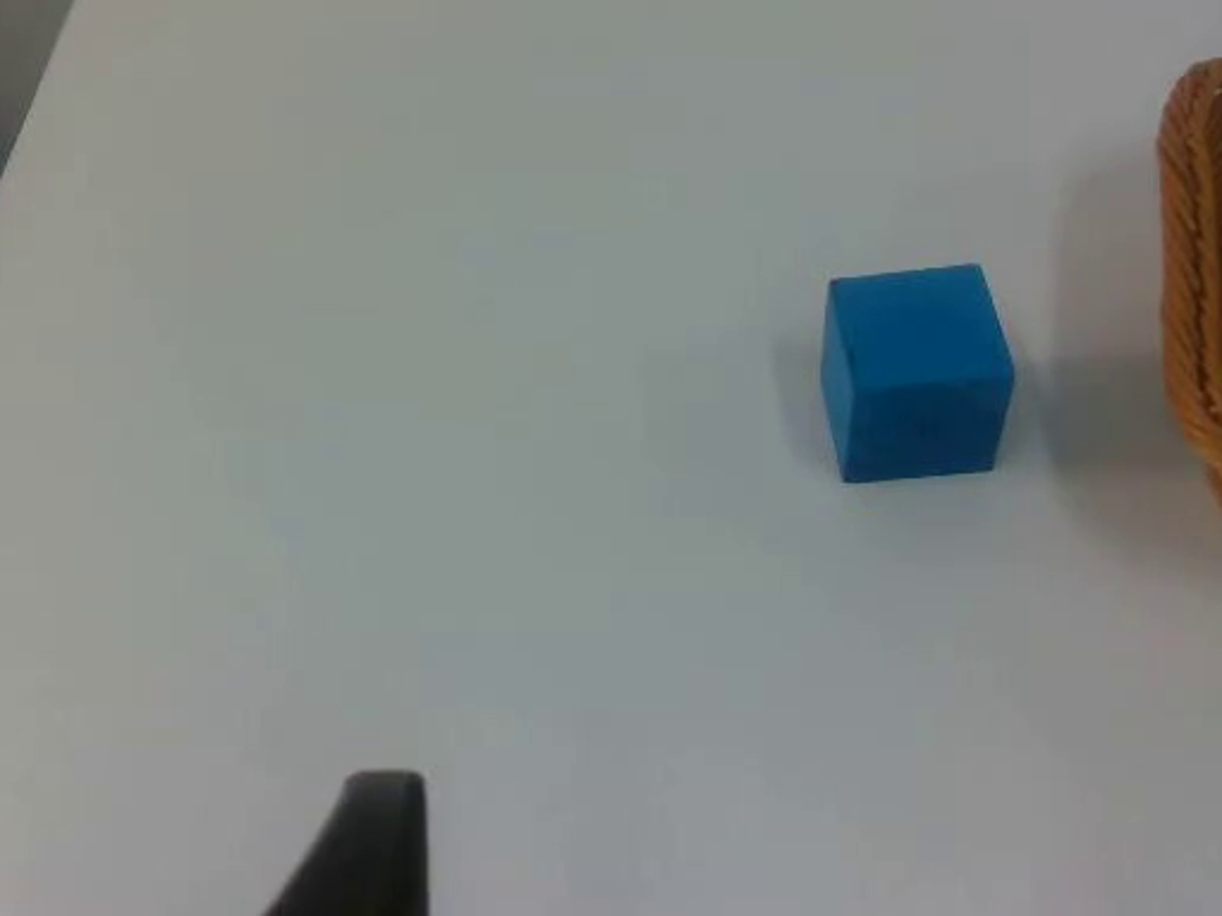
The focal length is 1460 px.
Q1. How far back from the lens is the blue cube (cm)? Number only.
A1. 46

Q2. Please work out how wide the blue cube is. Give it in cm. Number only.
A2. 6

